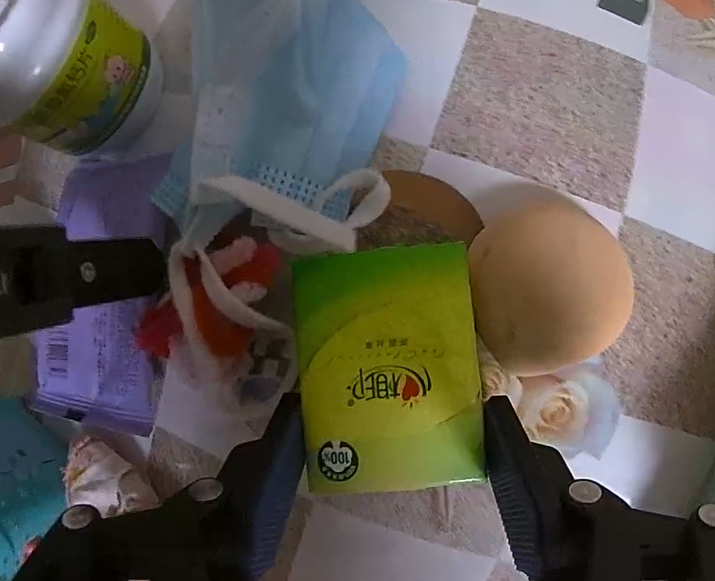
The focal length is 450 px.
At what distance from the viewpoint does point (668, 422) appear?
0.12 m

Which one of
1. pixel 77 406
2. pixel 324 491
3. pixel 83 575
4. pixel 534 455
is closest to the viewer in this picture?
pixel 83 575

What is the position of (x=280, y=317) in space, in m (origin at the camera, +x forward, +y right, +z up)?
(0.136, -0.023, -0.008)

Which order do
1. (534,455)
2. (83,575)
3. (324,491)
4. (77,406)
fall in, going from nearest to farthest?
(83,575) < (534,455) < (324,491) < (77,406)

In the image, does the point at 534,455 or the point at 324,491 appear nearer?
the point at 534,455

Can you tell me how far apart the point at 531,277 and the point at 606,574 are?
3.06 inches

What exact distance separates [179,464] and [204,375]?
0.06m

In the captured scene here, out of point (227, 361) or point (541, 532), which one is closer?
point (541, 532)

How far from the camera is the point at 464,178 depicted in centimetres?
13.6

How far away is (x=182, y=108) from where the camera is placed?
0.16 metres

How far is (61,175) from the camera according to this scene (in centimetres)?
16.9

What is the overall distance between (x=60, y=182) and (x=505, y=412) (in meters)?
0.20

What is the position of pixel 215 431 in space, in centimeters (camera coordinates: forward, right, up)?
(14.9, -5.1, -5.0)

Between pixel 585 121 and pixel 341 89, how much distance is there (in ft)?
0.27

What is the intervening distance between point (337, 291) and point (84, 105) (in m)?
0.11

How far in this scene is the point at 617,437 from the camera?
123mm

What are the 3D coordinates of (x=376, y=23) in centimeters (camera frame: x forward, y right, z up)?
(12.3, 0.5, 8.4)

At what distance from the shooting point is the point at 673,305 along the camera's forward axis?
0.12m

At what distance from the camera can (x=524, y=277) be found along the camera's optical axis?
0.11 meters

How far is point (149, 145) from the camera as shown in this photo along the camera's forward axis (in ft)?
0.52

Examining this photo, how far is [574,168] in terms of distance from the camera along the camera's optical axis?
12.9 centimetres

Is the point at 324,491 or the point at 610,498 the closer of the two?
the point at 610,498

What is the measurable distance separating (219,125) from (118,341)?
0.08 meters
